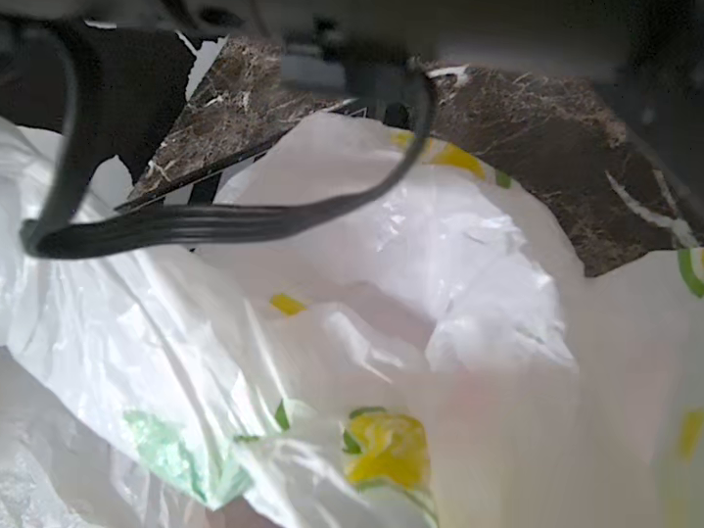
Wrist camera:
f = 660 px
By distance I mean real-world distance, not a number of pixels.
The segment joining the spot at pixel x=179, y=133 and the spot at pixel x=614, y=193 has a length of 44.3 cm.
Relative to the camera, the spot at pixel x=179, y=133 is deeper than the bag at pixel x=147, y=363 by 49.2 cm.
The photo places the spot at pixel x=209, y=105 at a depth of 62.6 cm.
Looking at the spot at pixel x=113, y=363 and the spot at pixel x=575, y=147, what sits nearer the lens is the spot at pixel x=113, y=363.
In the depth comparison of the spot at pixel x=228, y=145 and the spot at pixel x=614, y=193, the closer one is the spot at pixel x=614, y=193.
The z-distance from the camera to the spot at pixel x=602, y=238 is 30.1 cm.
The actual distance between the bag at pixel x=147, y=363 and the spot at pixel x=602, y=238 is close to 22.7 cm.
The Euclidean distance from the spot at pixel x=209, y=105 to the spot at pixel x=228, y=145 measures 8.6 cm.
